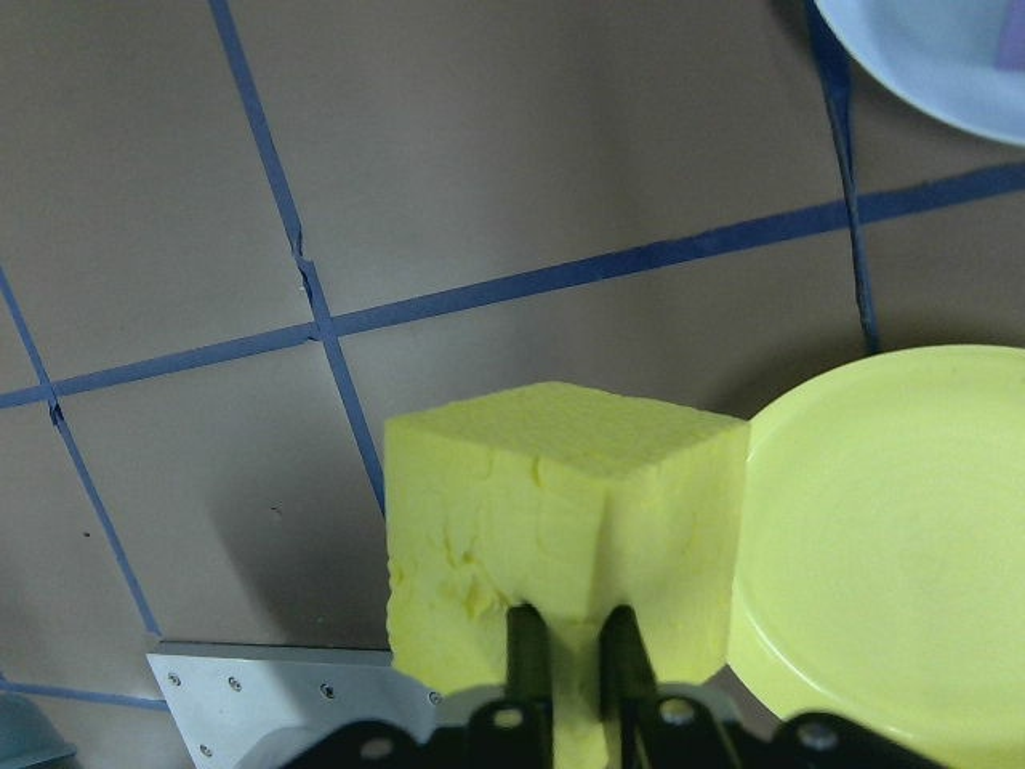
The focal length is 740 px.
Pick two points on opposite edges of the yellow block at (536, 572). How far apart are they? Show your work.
Actual size ≈ 8.6 cm
Edges: (388, 558), (729, 592)
Size in the image = √((729 − 388)² + (592 − 558)²) = 343 px
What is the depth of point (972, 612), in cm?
28.4
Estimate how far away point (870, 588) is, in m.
0.30
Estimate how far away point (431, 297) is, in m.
0.34
